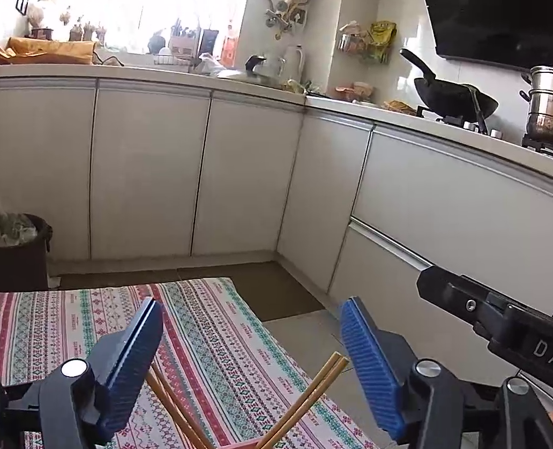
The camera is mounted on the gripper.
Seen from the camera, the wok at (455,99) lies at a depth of 0.91m.
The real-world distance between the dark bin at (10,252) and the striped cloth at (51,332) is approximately 0.42m.
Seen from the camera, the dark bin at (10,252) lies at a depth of 0.68m.
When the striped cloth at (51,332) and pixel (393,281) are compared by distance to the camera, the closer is the striped cloth at (51,332).
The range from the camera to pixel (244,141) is 1.23m.
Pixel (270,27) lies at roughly 1.60m from the camera.
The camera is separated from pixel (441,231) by 0.82m.
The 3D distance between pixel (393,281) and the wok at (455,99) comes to 0.62m.
